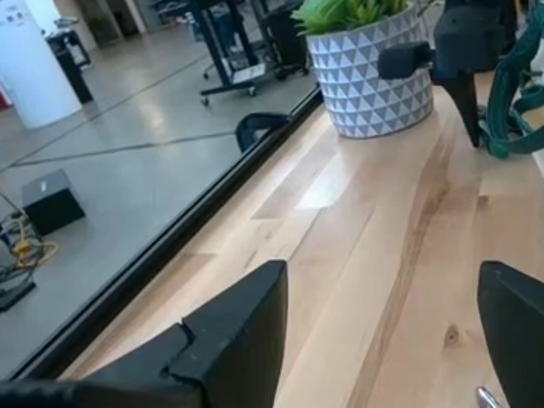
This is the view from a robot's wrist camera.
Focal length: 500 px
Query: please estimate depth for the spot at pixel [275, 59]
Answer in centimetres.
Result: 474 centimetres
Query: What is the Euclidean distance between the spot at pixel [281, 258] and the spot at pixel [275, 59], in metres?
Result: 4.55 metres
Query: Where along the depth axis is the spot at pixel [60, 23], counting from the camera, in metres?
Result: 5.56 metres
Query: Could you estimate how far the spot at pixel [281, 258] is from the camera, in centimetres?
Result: 42 centimetres
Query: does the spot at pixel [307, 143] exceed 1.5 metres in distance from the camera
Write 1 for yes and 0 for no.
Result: 0
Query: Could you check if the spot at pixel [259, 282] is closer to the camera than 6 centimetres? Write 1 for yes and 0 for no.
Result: 0
